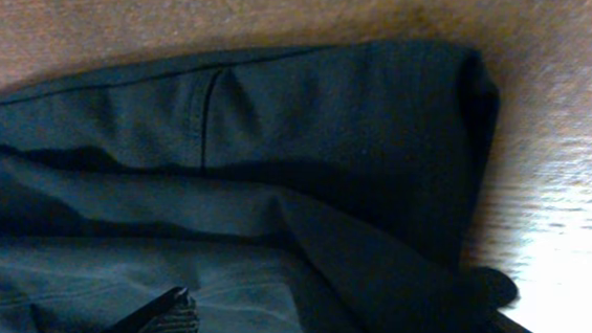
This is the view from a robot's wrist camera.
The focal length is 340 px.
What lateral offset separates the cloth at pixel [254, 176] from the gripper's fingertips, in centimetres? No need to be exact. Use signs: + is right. -2
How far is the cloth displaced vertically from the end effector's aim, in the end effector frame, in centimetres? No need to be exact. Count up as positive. +3
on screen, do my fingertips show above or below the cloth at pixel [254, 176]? below
